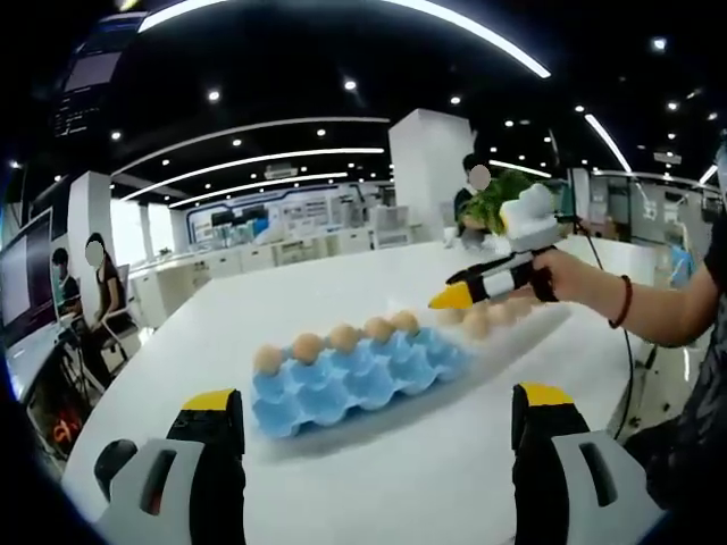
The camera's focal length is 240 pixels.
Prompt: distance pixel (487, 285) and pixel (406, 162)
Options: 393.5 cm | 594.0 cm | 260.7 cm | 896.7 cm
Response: 393.5 cm

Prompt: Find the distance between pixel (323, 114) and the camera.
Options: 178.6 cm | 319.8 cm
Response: 319.8 cm

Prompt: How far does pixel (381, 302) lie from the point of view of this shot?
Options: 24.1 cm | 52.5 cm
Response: 52.5 cm

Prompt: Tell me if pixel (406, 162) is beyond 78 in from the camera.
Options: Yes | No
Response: Yes

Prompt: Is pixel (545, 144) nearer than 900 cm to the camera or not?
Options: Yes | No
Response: Yes

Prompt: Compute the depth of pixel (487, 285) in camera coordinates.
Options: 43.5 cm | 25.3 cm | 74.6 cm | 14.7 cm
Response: 25.3 cm

